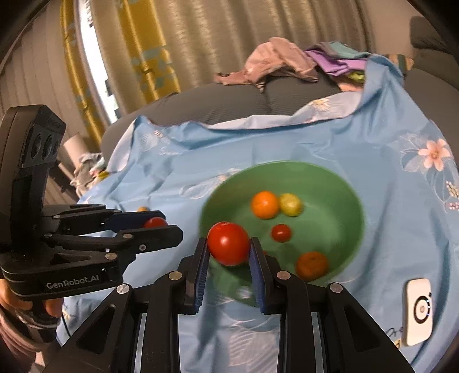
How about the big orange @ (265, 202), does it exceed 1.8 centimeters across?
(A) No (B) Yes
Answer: B
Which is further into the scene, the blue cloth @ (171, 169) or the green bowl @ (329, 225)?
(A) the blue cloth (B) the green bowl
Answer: A
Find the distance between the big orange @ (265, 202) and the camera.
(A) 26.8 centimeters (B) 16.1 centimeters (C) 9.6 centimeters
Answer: A
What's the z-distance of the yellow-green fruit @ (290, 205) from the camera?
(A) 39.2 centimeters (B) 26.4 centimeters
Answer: B
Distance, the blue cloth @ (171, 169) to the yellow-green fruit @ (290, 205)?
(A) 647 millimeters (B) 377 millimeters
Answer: B
